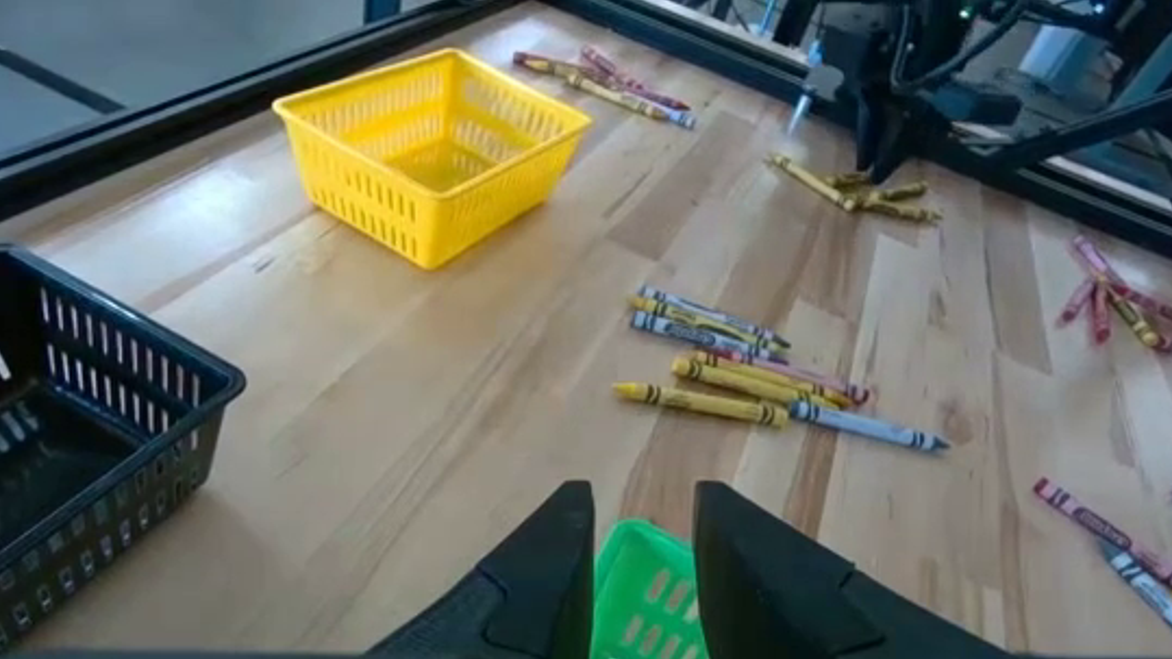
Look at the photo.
- If I flick the red crayon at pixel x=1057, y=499 sideways toward whichever left-or-right border of the image is closest, does it go left or right?
= right
- If a hook dragged the red crayon horizontally until it lined up with the picture's centre, would it move right or left?
= left
